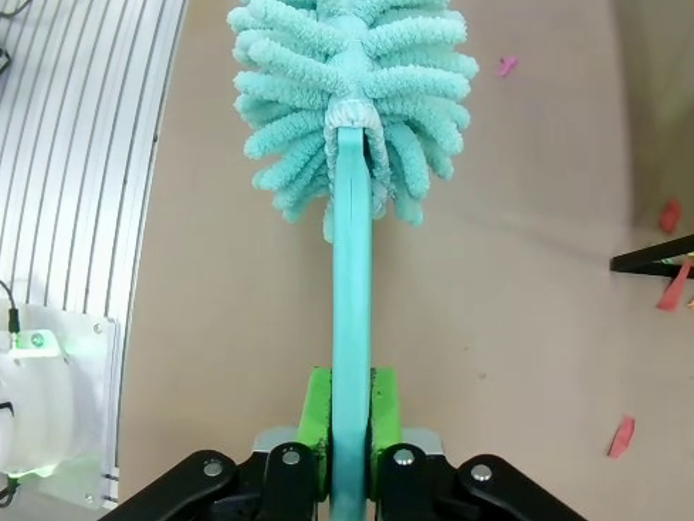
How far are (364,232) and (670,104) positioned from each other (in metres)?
0.435

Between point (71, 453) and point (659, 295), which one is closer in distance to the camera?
point (659, 295)

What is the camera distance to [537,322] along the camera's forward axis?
0.389 meters

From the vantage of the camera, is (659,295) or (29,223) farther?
(29,223)

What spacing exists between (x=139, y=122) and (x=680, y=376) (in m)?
0.640

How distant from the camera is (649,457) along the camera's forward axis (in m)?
0.371

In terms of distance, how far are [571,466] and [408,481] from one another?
0.352 metres

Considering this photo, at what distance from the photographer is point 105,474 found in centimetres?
52.3

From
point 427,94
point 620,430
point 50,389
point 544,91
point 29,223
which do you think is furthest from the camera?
point 29,223

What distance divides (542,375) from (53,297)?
544 millimetres

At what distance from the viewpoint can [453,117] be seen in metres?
0.135

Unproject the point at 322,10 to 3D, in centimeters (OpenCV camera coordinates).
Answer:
(-0.6, -6.6, 12.3)

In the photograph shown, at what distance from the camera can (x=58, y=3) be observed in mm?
598

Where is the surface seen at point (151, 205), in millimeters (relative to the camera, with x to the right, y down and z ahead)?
(-167, -47, 414)

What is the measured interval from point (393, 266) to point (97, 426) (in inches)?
15.61

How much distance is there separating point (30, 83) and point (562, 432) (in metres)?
0.757

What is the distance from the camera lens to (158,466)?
39.2 centimetres

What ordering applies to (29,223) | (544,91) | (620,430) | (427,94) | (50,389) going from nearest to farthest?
(427,94), (620,430), (544,91), (50,389), (29,223)

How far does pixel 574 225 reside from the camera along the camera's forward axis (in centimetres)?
39.6

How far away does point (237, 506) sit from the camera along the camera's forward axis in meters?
0.097

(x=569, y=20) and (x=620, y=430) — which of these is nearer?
(x=620, y=430)

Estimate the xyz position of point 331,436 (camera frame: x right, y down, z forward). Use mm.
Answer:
(-3, 43, 120)

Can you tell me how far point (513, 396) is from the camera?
0.385 meters
